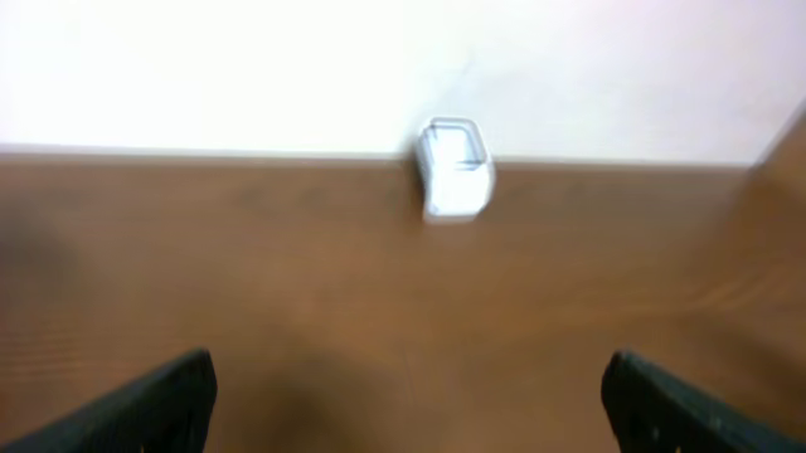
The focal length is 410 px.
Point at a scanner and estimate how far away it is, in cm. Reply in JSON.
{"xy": [454, 170], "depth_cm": 53.7}
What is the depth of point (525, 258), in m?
0.53
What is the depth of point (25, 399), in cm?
30.7
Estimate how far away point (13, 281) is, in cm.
38.0
